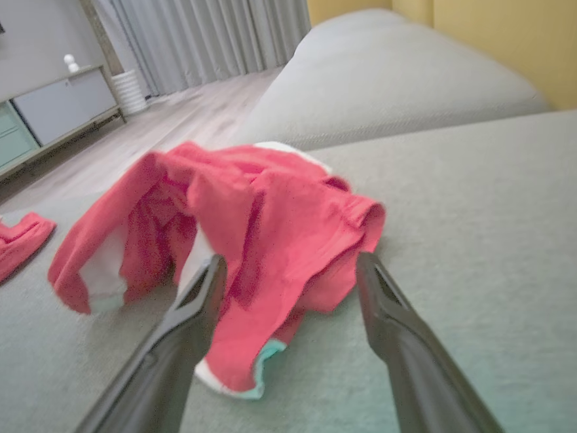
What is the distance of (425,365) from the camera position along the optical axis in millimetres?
68

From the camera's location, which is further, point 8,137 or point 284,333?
point 8,137

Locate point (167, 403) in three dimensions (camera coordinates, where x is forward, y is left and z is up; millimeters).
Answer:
(70, 27, -42)

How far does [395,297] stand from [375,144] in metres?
0.300

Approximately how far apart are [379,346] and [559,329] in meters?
0.118

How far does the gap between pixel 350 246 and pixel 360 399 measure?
84 millimetres

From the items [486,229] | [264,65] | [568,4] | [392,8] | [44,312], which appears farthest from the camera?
[264,65]

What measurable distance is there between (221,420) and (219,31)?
380.4cm

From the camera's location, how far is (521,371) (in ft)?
0.440

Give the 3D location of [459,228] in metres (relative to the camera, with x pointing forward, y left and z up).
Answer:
(0.214, -0.113, -0.008)

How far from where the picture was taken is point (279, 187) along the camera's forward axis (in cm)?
21.8

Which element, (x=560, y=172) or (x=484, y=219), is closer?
(x=484, y=219)

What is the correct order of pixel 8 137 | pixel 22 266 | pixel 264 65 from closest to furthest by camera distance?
pixel 22 266 < pixel 8 137 < pixel 264 65

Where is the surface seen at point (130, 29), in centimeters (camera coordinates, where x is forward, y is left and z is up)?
(339.9, 162.6, 192.2)

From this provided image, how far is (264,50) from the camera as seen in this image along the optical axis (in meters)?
3.390

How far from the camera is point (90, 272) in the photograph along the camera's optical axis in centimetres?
18.4

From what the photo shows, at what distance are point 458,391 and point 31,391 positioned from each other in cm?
23.9

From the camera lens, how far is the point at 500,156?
0.285 m

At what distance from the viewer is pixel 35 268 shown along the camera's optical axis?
0.988 ft

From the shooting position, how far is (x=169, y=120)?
258.4 cm

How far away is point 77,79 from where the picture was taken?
7.891ft

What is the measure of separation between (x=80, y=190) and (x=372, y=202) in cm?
186.5

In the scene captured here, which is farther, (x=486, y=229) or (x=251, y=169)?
(x=251, y=169)
